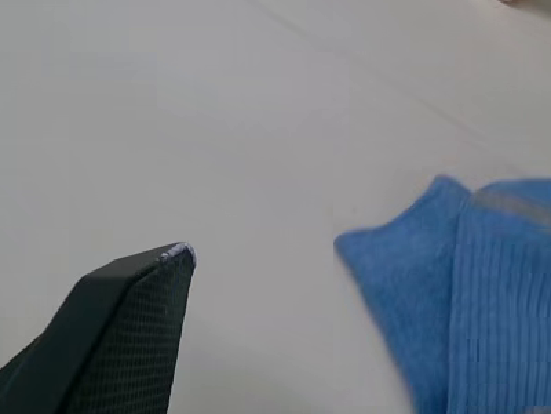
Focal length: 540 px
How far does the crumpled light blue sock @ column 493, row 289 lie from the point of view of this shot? 0.173 m.
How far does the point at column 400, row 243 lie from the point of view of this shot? 0.188 m.
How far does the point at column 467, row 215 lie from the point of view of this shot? 0.194 m.
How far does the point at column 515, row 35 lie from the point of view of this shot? 0.307 m.
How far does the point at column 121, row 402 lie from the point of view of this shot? 0.071 m.
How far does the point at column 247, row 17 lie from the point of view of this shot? 0.263 m.
